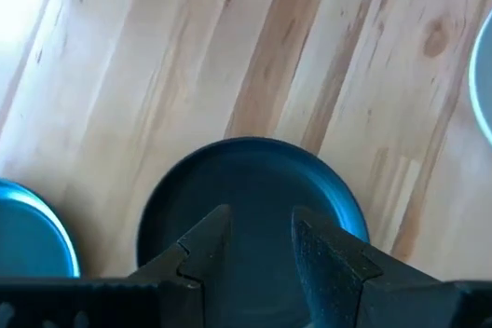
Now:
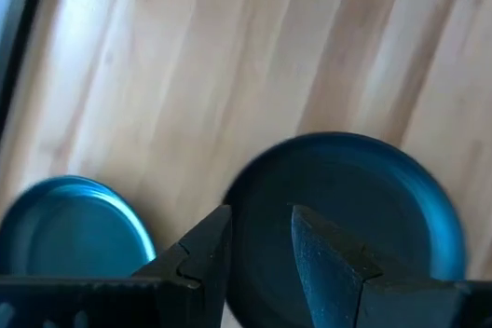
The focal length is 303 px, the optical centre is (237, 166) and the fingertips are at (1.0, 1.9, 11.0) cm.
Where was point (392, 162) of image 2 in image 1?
[309, 168]
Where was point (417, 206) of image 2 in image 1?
[331, 209]
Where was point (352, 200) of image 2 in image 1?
[275, 203]
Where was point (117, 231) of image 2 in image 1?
[40, 236]
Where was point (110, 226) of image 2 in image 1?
[32, 232]
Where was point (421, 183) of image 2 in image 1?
[334, 188]
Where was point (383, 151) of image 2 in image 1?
[300, 157]
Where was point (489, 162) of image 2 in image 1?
[393, 169]
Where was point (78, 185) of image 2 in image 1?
out of view
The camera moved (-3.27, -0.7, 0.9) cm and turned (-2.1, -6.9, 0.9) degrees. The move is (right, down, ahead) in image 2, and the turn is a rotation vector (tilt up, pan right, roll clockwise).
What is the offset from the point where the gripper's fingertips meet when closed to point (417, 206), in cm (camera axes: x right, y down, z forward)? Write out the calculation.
In image 1: (331, 209)
Lens distortion: small
Corrected for the turn = (331, 209) rotated by (2.1, 6.9, -0.9) degrees = (373, 198)
Parallax in x = 373 − 417 = -44 px
Pixels from centre = 373 − 237 = 136 px
Depth = (focal length × move right − pixels from centre × move ahead) ÷ parallax = (303 × (-3.27) − 136 × 0.9) ÷ (-44) = (-990.81 − 122.4) ÷ (-44) = -1113.21 ÷ (-44) = 25.3 cm
Right of the camera ≈ 15.3 cm
Down from the camera ≈ 3.3 cm
Offset = (right, down, depth) − fingertips = (15.3, 3.3, 25.3) − (1.0, 1.9, 11.0) = (14.3, 1.4, 14.3) cm
Would closing now pinch that exact spot? no
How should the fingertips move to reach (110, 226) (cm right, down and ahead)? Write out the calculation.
In image 1: (32, 232)
Lens distortion: small
Corrected for the turn = (32, 232) rotated by (2.1, 6.9, -0.9) degrees = (83, 219)
Parallax in x = 83 − 110 = -27 px
Pixels from centre = 83 − 237 = -154 px
Depth = (focal length × move right − pixels from centre × move ahead) ÷ parallax = (303 × (-3.27) − (-154) × 0.9) ÷ (-27) = (-990.81 − (-138.6)) ÷ (-27) = -852.21 ÷ (-27) = 31.6 cm
Right of the camera ≈ -13.4 cm
Down from the camera ≈ 6.3 cm
Offset = (right, down, depth) − fingertips = (-13.4, 6.3, 31.6) − (1.0, 1.9, 11.0) = (-14.4, 4.4, 20.6) cm
Would closing now pinch that exact spot? no
